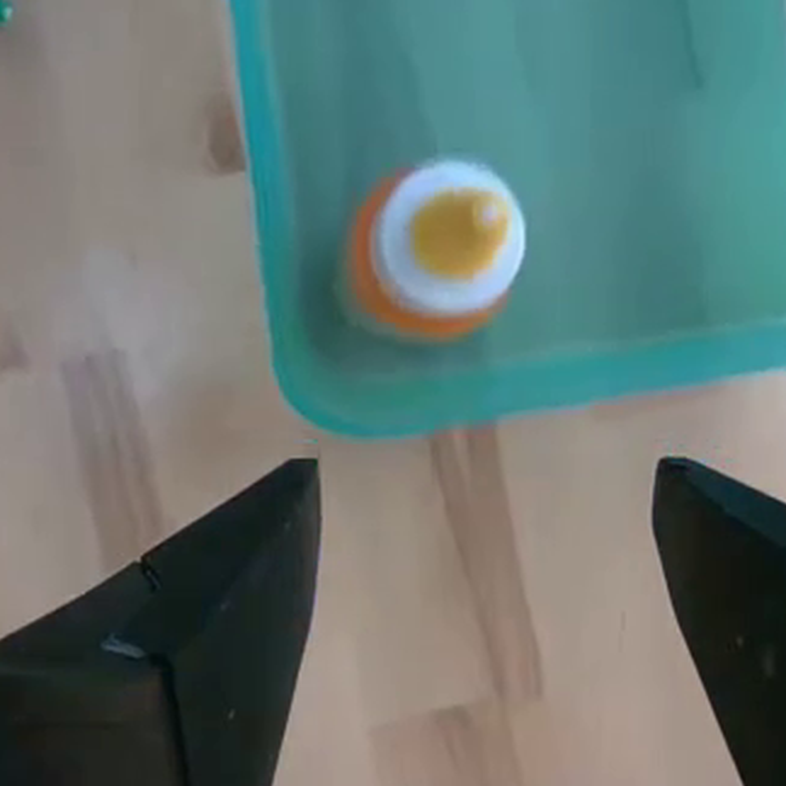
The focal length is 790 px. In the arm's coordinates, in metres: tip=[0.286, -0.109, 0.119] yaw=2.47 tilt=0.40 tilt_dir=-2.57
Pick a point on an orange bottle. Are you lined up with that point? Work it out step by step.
Orange bottle: at (430, 246)
Where the gripper would land: (412, 440)
Offset right in the picture ≈ -0.008 m (measured parallel to the ground, though from here the point appears right of the landing spot)
Offset up in the picture ≈ 0.041 m
Picture right, in the arm's axes = (cos(yaw), sin(yaw)) = (cos(2.47), sin(2.47)) = (-0.783, 0.622)
Picture up, in the arm's axes = (-sin(yaw), cos(yaw)) = (-0.622, -0.783)
Move = offset right × picture right + offset up × picture up = -0.008 × (-0.783, 0.622) + 0.041 × (-0.622, -0.783) = (-0.019, -0.037) m
Target = tip + move = (0.286, -0.109) + (-0.019, -0.037) = (0.267, -0.146) m
Length of the move = √((-0.019)² + (-0.037)²) = 0.042 m
Lined up (within 0.02 m)? 0.042 ≥ 0.02, so no
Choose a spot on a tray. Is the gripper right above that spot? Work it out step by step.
Tray: at (629, 81)
Where the gripper would land: (412, 440)
Offset right in the picture ≈ 0.068 m
Offset up in the picture ≈ 0.111 m
Picture right, in the arm's axes = (cos(yaw), sin(yaw)) = (cos(2.47), sin(2.47)) = (-0.783, 0.622)
Picture up, in the arm's axes = (-sin(yaw), cos(yaw)) = (-0.622, -0.783)
Move = offset right × picture right + offset up × picture up = 0.068 × (-0.783, 0.622) + 0.111 × (-0.622, -0.783) = (-0.122, -0.045) m
Target = tip + move = (0.286, -0.109) + (-0.122, -0.045) = (0.164, -0.154) m
Length of the move = √((-0.122)² + (-0.045)²) = 0.130 m
Lined up (within 0.02 m)? 0.130 ≥ 0.02, so no
